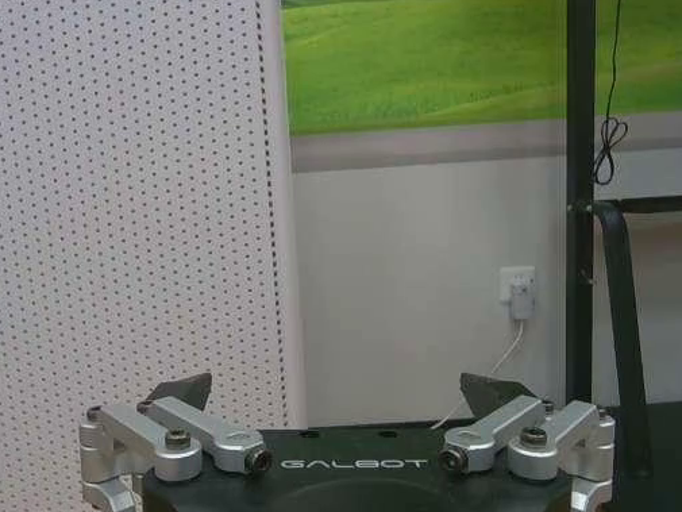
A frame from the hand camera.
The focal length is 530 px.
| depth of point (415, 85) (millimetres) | 1235 |
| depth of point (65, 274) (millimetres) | 720 |
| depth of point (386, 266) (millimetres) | 1285 |
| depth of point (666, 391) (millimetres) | 1359 |
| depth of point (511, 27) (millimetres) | 1231 |
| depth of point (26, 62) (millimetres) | 682 |
